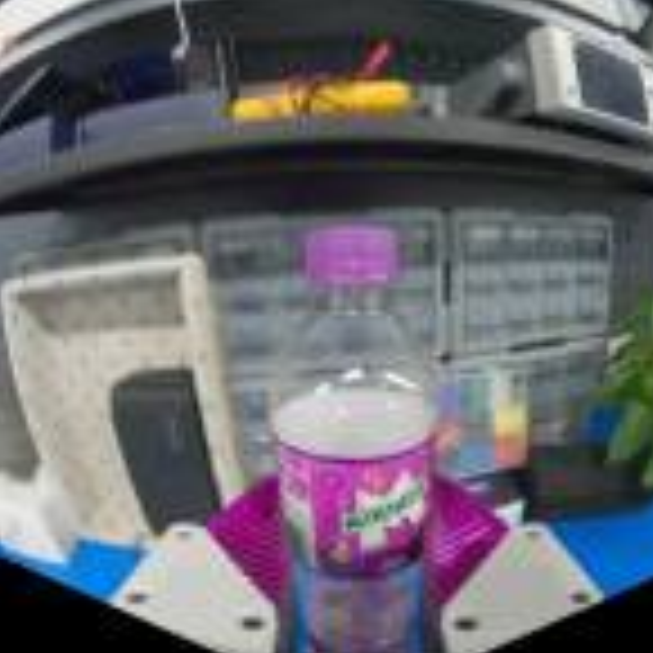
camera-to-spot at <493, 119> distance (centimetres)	35.5
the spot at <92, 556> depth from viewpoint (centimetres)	37.3
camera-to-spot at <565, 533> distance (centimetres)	36.9
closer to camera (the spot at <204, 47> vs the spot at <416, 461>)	spot at <416, 461>
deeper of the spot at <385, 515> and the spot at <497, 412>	spot at <497, 412>
